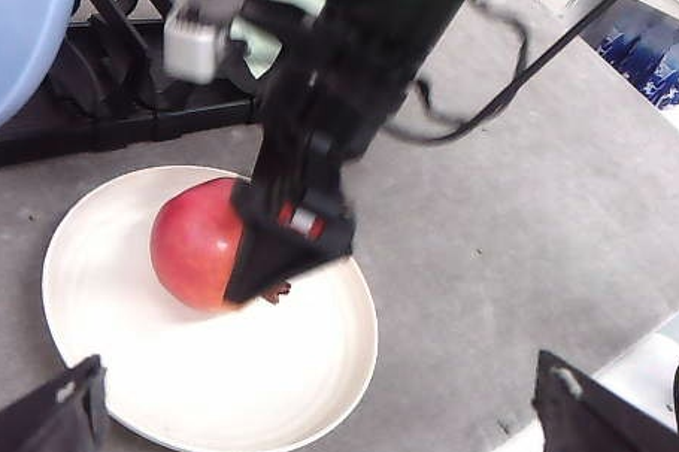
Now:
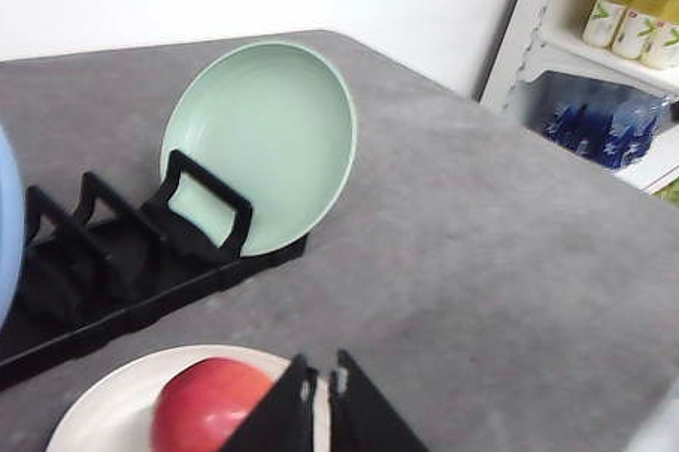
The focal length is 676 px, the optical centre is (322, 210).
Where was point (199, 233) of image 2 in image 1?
[239, 58]
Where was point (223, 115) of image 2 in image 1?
out of view
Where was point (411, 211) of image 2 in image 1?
[450, 94]
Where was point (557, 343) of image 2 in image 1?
[562, 257]
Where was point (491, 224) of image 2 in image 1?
[526, 128]
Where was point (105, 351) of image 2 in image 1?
[123, 152]
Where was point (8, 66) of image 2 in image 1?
out of view
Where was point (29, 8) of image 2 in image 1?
out of view
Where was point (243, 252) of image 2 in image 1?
hidden
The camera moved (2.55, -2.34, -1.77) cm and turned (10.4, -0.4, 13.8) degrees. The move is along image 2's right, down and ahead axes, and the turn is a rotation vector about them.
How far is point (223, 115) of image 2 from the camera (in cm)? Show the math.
Same point in image 1: out of view, so can't triangulate
Depth by eye ≈ 64.8 cm
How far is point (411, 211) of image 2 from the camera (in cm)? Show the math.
Same point in image 1: (450, 94)
Lens distortion: small
With the camera's turn undone = (450, 94) rotated by (-10.4, 0.4, -13.8) degrees = (436, 189)
Disparity in x = 436 - 411 = 25 px
Pixels from centre = 436 - 322 = 114 px
Depth = (focal length * move right - pixels from centre * move ahead) / disparity = (676 * 2.55 - 114 * (-1.77)) / 25 = (1723.8 - (-201.78)) / 25 = 1925.58 / 25 = 77.0 cm
